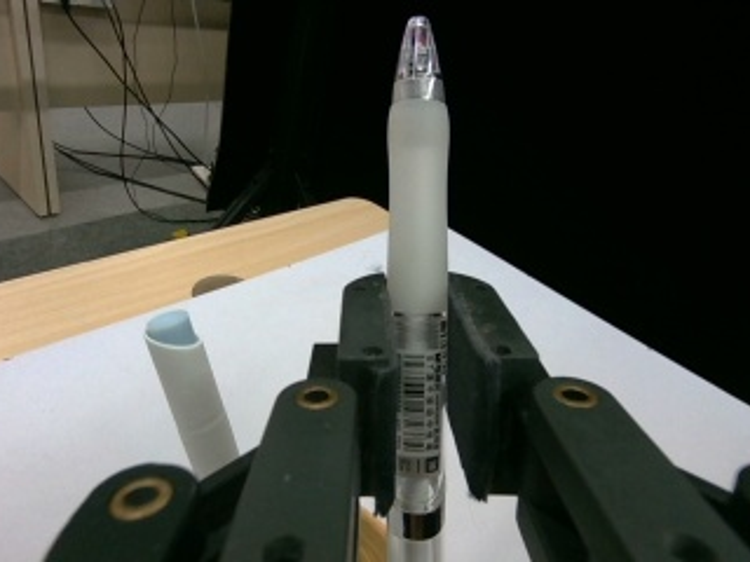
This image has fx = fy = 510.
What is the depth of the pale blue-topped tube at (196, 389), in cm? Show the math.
Real size ≈ 1.2 cm
Opposite edges: (168, 399), (214, 383)
Size in the image = √((214 − 168)² + (399 − 383)²) = 49 px
Distance from the camera = focal length × real size / size in the image = 510 × 1.2 / 49 = 12.5 cm
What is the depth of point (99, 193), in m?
1.790
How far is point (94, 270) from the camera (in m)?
0.388
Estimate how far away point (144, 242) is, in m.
1.609
